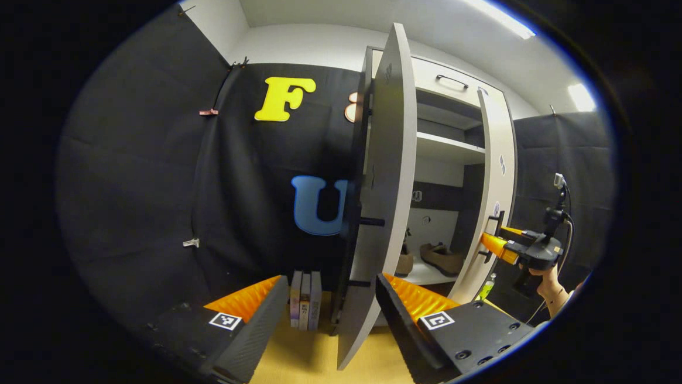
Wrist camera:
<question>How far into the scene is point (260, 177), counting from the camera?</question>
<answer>83.3 cm</answer>
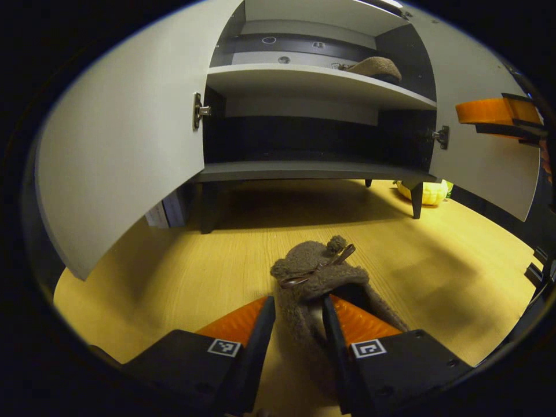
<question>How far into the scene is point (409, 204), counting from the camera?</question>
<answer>44.6 cm</answer>
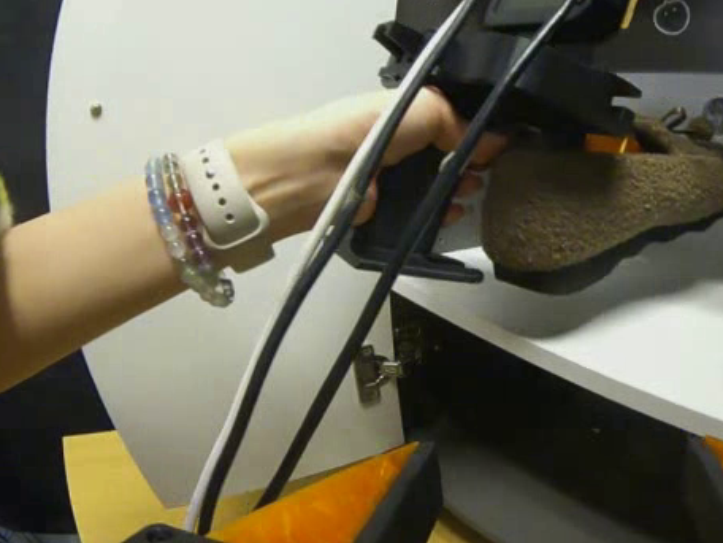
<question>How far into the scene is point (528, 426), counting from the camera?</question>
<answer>47.3 cm</answer>
